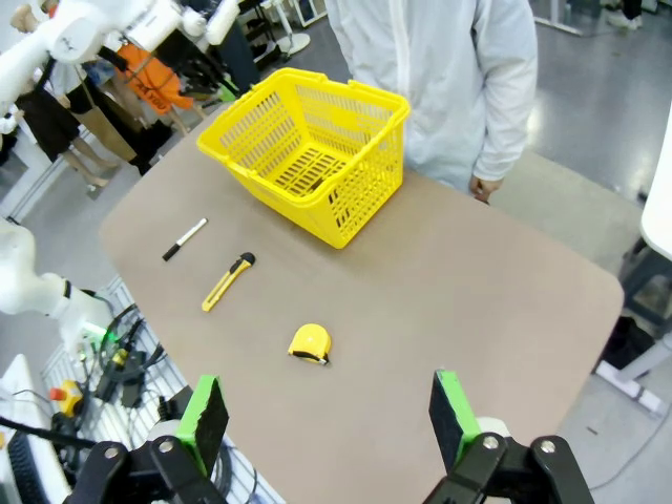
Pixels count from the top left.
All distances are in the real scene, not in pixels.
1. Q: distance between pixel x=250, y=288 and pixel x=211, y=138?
30.6 centimeters
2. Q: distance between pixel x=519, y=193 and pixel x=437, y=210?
126.1 centimeters
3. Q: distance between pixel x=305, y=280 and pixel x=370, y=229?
15.1 centimeters
